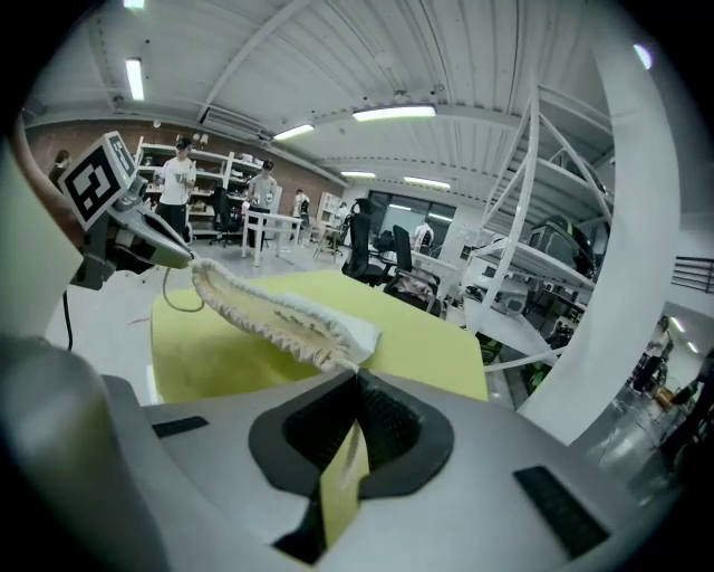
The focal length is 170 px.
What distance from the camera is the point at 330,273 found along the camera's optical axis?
0.690 metres

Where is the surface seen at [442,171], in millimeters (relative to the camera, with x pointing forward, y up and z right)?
(3276, 2730, 1949)

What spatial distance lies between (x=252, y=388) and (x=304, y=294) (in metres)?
0.303

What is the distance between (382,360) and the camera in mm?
298

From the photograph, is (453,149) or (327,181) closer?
(453,149)

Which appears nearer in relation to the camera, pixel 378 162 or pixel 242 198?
pixel 242 198

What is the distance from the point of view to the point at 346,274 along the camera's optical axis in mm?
1788

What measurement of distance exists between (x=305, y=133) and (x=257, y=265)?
3.469 meters

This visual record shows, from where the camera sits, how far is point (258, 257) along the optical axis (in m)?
2.275

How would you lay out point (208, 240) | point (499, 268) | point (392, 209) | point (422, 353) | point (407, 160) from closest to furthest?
point (422, 353)
point (499, 268)
point (208, 240)
point (407, 160)
point (392, 209)

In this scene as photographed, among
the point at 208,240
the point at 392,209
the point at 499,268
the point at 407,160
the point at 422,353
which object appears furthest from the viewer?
the point at 392,209

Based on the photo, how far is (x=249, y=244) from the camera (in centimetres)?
287.1

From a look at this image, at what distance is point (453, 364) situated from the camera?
0.324m

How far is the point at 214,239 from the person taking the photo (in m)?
2.839

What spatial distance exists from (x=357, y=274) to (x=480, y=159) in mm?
3383

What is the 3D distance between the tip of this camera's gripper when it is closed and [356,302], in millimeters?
392

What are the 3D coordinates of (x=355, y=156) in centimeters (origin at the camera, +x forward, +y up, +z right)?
(413.9, 375.1, -11.9)

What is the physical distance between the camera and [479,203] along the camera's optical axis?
13.154ft

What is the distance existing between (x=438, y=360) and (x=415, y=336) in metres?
0.084

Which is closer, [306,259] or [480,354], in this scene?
[480,354]

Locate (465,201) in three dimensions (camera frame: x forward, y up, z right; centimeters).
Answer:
(416.2, 252.2, 312.0)

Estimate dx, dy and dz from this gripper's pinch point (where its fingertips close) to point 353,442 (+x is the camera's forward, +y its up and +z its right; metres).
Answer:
(0.045, -0.123, 0.000)

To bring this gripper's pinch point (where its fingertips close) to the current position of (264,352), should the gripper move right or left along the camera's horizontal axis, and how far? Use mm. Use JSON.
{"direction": "left", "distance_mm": 143}

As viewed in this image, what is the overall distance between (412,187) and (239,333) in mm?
5752

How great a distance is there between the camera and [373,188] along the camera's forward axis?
203.60 inches

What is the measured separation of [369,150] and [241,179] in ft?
10.378

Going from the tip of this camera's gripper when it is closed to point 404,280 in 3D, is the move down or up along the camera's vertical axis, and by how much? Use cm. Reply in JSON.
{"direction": "up", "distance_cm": 11.0}
